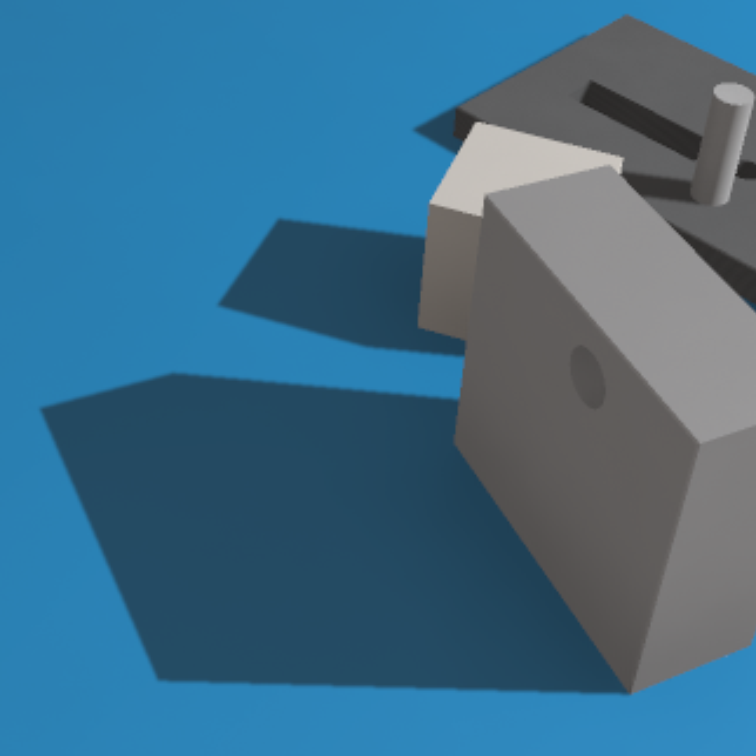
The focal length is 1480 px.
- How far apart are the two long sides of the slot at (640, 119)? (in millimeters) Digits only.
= 14
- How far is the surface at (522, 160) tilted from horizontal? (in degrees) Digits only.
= 0
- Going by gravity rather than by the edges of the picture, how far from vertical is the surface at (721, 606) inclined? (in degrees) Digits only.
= 0
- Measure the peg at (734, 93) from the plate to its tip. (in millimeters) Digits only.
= 36
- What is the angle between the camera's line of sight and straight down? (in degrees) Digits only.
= 47
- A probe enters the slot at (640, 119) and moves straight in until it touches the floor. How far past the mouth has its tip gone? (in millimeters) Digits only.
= 9
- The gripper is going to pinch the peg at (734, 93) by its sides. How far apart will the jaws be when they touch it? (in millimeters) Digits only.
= 12
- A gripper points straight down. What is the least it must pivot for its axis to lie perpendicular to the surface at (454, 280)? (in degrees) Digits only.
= 90
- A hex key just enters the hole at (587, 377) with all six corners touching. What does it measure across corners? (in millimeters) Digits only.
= 14
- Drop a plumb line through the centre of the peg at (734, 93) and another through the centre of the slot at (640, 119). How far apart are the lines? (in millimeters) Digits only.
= 44
